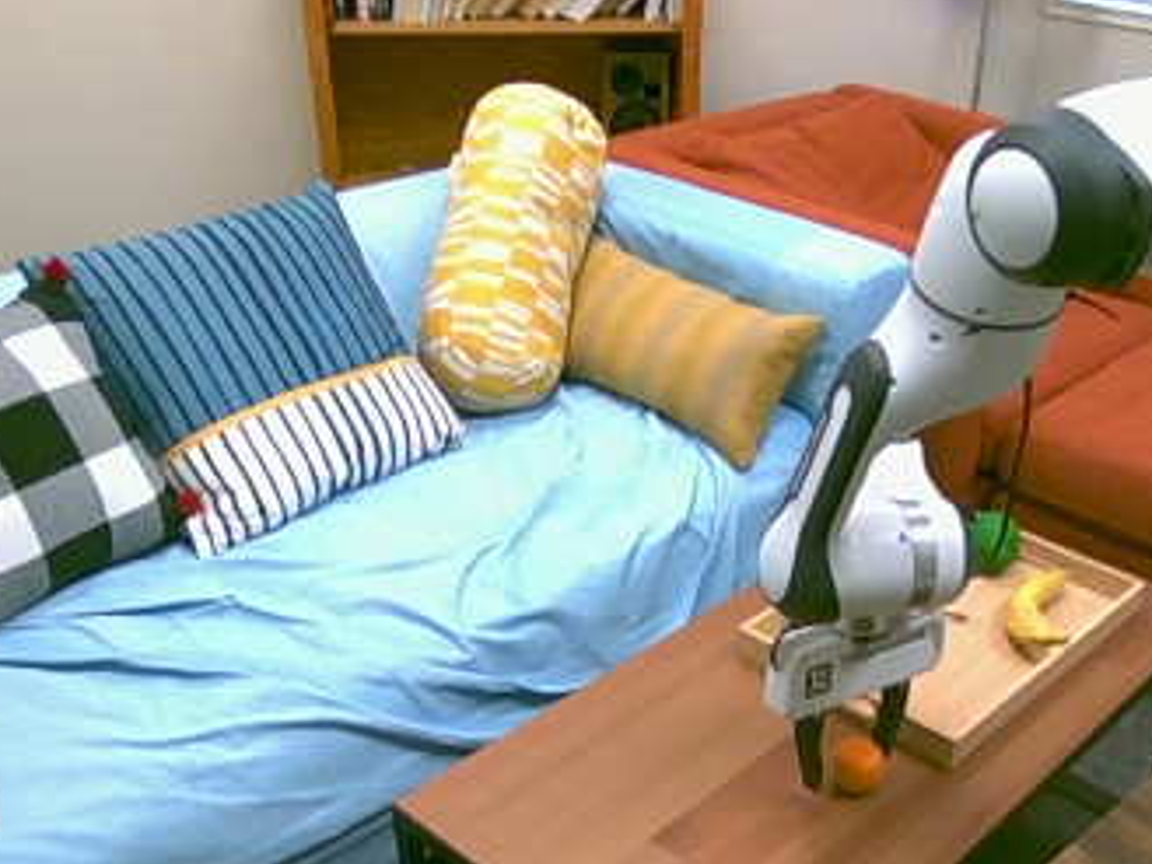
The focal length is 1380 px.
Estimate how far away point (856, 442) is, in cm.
102.4
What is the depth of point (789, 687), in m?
1.244
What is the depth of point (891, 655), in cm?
130.8
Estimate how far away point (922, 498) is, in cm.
115.0
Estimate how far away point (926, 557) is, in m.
1.121
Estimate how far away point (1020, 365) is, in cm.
98.5
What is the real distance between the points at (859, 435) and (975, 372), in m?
0.095
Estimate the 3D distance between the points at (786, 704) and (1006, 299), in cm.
44.4
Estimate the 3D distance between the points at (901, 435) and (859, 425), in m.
0.032
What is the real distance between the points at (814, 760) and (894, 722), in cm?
10.1
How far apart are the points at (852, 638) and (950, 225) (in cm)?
42.7
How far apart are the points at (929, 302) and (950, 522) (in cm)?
21.9
